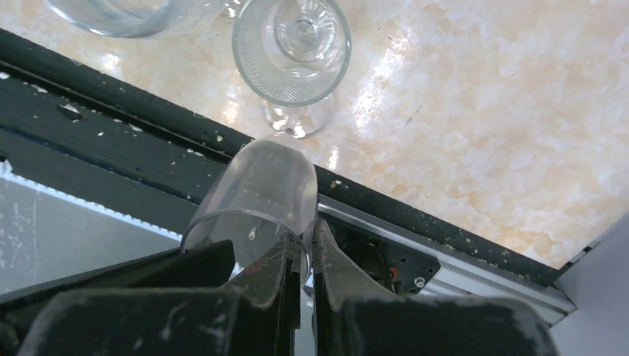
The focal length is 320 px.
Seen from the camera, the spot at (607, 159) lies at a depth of 33.0 cm.
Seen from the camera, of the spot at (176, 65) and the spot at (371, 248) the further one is the spot at (371, 248).
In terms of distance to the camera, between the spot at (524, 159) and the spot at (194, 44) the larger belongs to the spot at (524, 159).
